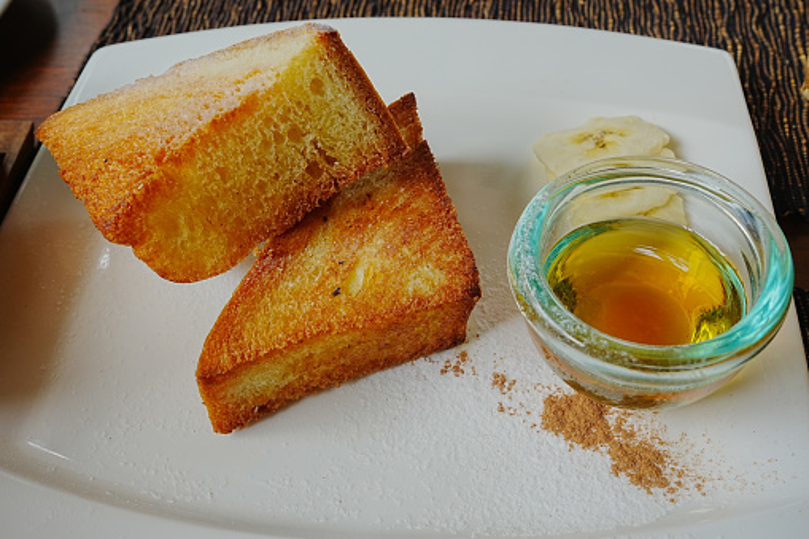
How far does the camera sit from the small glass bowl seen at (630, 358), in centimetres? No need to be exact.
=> 31 cm.
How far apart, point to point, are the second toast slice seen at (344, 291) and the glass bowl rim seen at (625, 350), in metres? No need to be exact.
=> 0.09 m.
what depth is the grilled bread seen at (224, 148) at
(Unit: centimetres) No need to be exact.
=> 35 cm.
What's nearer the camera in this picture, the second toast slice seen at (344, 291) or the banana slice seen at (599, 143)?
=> The second toast slice.
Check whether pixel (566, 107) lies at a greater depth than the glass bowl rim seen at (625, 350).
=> Yep.
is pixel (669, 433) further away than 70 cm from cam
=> Nope.
